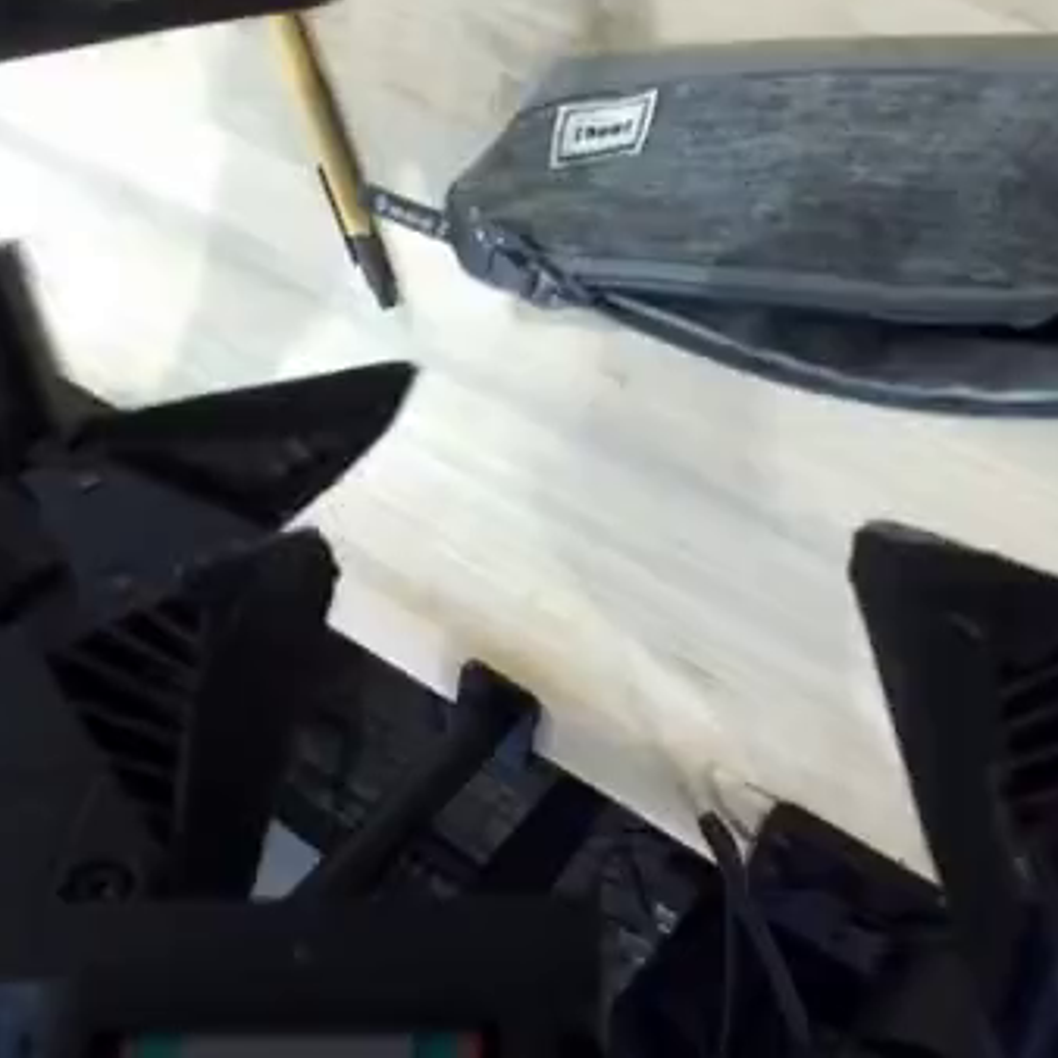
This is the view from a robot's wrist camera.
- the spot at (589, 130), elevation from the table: 5.0 cm
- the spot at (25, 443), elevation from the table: 20.9 cm
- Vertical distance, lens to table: 34.3 cm
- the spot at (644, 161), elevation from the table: 6.2 cm
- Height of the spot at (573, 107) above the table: 4.0 cm
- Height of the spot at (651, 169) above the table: 6.5 cm
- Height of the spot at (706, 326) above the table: 9.4 cm
